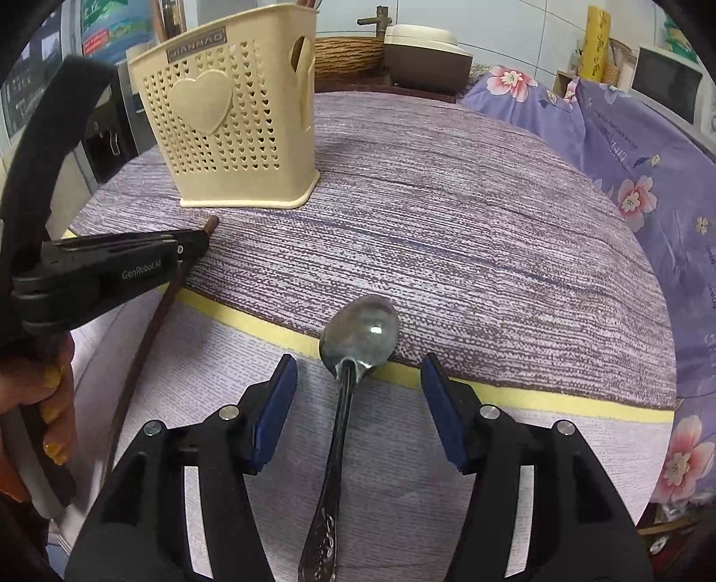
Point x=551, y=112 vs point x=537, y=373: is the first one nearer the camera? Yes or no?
no
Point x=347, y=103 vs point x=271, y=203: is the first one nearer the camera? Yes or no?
no
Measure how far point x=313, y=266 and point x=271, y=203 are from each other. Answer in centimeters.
About 7.8 centimeters, straight-line.
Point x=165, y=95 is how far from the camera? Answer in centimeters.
It's 12.6 centimeters away.
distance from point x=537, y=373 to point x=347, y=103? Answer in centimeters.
Straight line: 48.6 centimeters.
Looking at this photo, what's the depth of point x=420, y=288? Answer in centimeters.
Its depth is about 15.8 centimeters.
